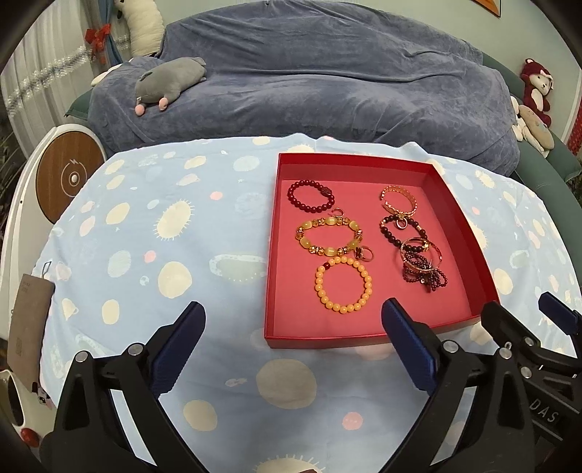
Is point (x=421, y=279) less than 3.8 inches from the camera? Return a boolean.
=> false
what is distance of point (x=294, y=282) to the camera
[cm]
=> ~22.8 centimeters
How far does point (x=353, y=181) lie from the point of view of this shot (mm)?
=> ~326 millimeters
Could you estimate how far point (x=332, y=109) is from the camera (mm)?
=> ~720 millimeters
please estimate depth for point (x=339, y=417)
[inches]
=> ~5.7 inches
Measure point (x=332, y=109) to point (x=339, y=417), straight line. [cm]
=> ~85.7 centimeters
